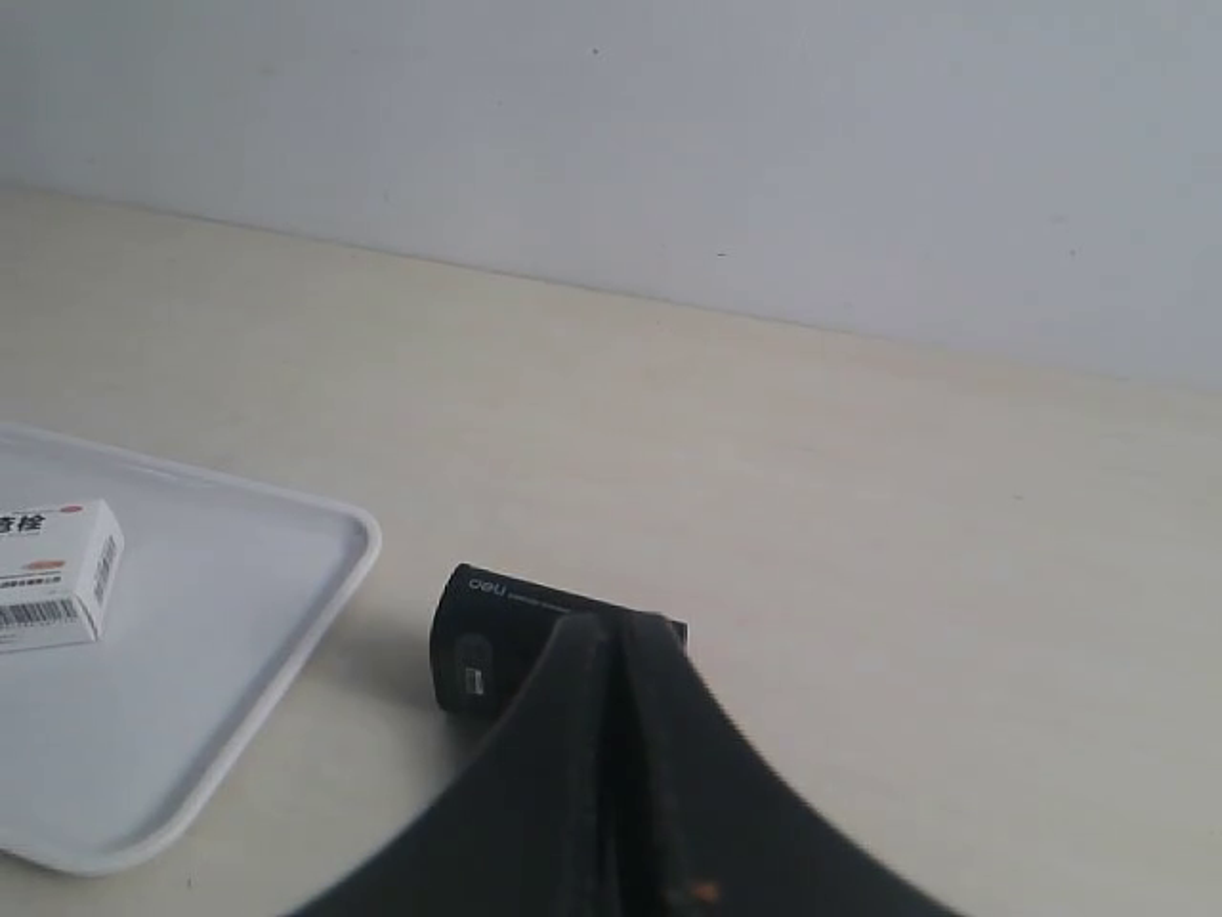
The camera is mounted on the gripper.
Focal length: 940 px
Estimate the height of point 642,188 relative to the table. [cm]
about 8.2 centimeters
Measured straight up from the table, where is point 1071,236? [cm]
about 9.3 centimeters
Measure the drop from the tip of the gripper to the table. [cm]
about 23.3 centimeters
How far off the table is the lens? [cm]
about 33.3 centimeters
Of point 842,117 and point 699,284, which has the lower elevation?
point 699,284
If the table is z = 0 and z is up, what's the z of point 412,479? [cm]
about 0.0 centimeters
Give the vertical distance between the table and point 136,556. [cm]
about 0.0 centimeters
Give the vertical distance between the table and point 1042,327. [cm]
about 3.0 centimeters
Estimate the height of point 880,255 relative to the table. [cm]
about 6.2 centimeters
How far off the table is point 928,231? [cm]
about 8.3 centimeters
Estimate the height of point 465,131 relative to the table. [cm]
about 10.3 centimeters
